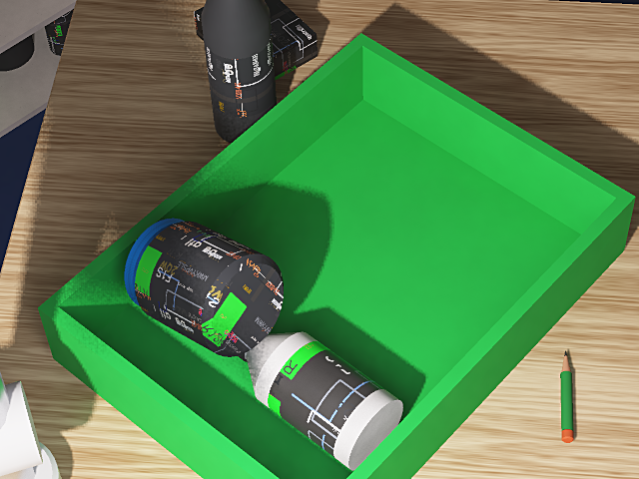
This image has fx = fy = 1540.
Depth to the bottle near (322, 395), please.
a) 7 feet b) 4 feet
b)
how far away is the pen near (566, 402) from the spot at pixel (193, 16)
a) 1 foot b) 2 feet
b)
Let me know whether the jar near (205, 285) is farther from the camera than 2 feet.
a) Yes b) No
a)
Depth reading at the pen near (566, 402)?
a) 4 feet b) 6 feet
a)
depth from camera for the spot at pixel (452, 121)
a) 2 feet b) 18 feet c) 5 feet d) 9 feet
c)
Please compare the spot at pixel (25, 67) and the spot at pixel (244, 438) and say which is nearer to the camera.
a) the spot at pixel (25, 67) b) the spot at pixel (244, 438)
b)
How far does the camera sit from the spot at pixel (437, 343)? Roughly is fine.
4 feet
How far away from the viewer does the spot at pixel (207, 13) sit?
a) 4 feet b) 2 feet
a)
